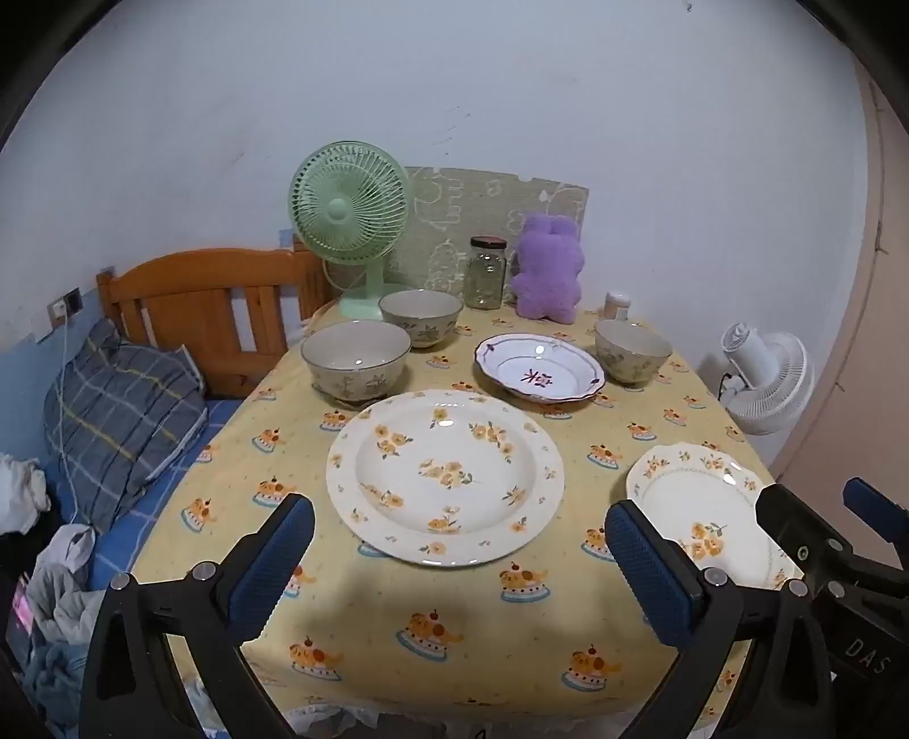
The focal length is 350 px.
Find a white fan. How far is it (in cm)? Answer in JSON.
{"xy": [753, 401], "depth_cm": 61.5}
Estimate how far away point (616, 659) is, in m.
0.177
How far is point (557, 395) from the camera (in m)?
0.442
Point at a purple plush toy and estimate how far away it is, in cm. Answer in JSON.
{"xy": [550, 257], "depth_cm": 61.3}
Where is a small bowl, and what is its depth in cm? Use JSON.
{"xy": [412, 306], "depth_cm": 54.7}
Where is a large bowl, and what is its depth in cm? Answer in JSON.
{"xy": [626, 355], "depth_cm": 43.2}
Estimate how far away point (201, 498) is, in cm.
26.0
